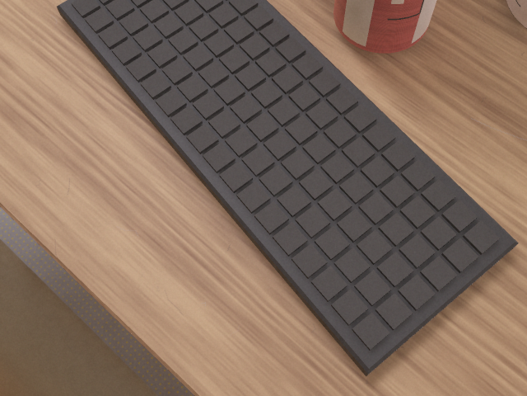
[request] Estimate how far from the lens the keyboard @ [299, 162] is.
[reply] Approx. 425mm
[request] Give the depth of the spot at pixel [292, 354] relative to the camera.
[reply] Approx. 390mm
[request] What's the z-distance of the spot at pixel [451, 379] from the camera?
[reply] Approx. 382mm
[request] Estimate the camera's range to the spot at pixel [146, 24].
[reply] Approx. 477mm
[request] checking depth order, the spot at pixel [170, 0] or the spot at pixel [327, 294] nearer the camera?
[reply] The spot at pixel [327, 294]
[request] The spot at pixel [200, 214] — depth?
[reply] Approx. 430mm
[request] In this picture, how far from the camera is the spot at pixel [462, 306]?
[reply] Approx. 400mm
